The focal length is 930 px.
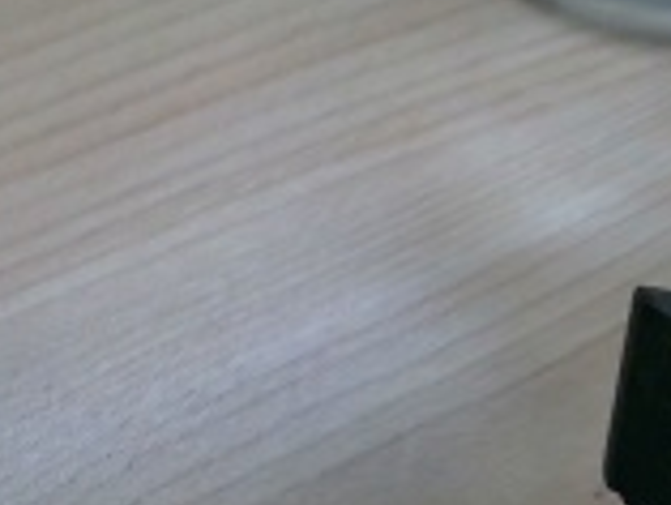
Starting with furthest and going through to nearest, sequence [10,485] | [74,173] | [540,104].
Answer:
[540,104], [74,173], [10,485]

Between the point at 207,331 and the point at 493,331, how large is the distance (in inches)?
1.61

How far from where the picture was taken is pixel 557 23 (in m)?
0.177

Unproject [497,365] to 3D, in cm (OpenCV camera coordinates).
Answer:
(2.2, 1.6, 13.5)

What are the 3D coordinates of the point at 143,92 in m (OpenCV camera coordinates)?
(-0.033, -0.027, 0.157)

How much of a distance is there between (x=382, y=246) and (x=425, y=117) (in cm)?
2.8

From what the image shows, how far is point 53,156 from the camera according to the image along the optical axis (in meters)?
0.147

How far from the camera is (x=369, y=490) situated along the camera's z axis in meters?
0.122

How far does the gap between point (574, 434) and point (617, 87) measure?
0.067 meters

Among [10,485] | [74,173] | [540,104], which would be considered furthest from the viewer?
[540,104]

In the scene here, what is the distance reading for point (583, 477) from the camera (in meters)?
0.127

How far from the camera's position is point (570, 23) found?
17.8 centimetres

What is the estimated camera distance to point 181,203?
0.474 ft

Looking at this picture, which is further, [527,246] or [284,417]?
[527,246]

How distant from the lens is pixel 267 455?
0.403 ft

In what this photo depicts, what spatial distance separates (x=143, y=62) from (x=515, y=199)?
67 millimetres

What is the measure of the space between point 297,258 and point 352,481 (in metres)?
0.035

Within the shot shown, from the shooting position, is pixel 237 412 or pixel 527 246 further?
pixel 527 246

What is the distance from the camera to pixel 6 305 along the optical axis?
13.0cm

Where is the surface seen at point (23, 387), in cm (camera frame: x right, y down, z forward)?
(-4.3, 1.9, 12.3)

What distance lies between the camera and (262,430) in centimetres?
12.5

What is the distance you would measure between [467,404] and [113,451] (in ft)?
0.159

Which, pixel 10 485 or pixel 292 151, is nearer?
pixel 10 485
